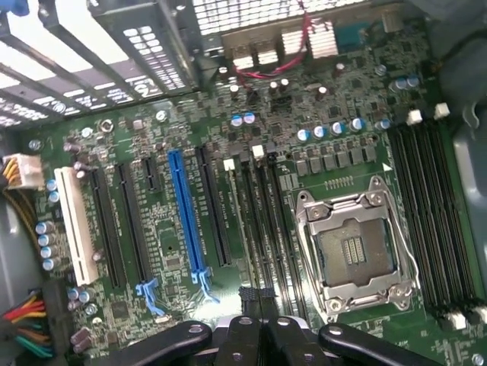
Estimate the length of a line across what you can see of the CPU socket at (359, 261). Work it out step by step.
Physical size ≈ 8.3 cm
Endpoints: (346, 196), (368, 305)
Size in pixels = √((368 − 346)² + (305 − 196)²) = 111 px
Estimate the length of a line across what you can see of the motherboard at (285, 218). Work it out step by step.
Physical size ≈ 32.3 cm
Endpoints: (44, 266), (459, 185)
Size in pixels = √((459 − 44)² + (266 − 185)²) = 423 px
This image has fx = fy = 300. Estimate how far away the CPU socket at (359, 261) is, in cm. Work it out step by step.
Distance from the camera = focal length × physical size / size in pixels = 300 × 8.3 / 111 = 22.4 cm
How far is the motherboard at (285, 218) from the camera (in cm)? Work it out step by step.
Distance from the camera = focal length × physical size / size in pixels = 300 × 32.3 / 423 = 22.9 cm
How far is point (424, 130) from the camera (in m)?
0.224
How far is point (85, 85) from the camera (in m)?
0.185
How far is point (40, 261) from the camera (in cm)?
23.1
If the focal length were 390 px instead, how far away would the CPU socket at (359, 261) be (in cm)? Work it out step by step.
Distance from the camera = focal length × physical size / size in pixels = 390 × 8.3 / 111 = 29.2 cm
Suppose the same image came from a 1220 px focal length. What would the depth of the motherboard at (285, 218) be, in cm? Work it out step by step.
Distance from the camera = focal length × physical size / size in pixels = 1220 × 32.3 / 423 = 93.2 cm
